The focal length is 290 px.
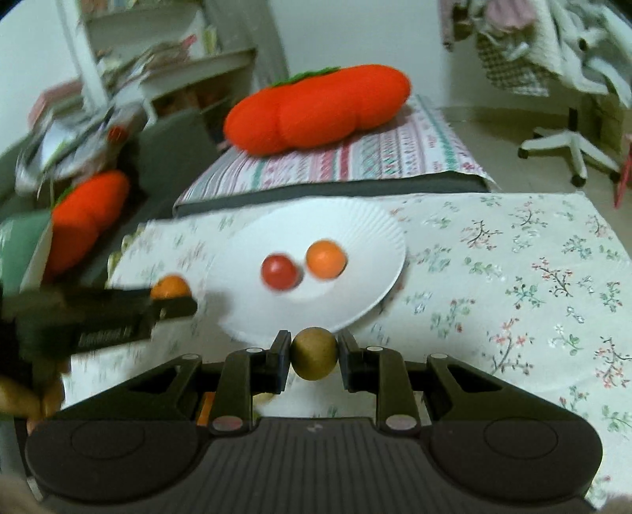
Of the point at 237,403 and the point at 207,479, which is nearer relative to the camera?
the point at 207,479

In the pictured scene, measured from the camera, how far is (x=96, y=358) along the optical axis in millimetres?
305

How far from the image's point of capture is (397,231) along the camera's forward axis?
0.918 ft

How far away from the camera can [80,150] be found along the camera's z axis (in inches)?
18.58

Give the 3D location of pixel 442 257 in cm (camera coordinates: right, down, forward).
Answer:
(14.1, -1.2, 30.1)

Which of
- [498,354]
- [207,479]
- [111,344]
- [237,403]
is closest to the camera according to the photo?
[207,479]

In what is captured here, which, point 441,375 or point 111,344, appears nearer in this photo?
point 441,375

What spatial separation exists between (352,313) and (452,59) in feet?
6.055

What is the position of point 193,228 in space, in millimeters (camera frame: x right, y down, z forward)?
(-200, -67, 457)

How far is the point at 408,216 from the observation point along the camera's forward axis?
14.53 inches

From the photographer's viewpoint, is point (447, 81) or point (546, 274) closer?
point (546, 274)

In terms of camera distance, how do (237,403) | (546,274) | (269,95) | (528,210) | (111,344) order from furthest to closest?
(269,95)
(528,210)
(546,274)
(111,344)
(237,403)

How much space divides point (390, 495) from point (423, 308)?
24.0cm

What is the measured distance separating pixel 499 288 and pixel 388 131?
324mm

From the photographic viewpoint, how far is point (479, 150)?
3.845 feet

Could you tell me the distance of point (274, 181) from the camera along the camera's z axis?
1.484ft

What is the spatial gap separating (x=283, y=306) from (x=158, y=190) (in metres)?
0.508

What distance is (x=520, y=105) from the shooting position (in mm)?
1290

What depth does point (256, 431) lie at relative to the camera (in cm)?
5.3

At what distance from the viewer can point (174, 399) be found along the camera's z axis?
0.061 m

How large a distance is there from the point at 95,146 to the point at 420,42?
1.741 m

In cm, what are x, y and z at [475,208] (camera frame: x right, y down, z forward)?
(21.5, -8.0, 34.5)

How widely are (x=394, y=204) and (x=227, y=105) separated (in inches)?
68.96
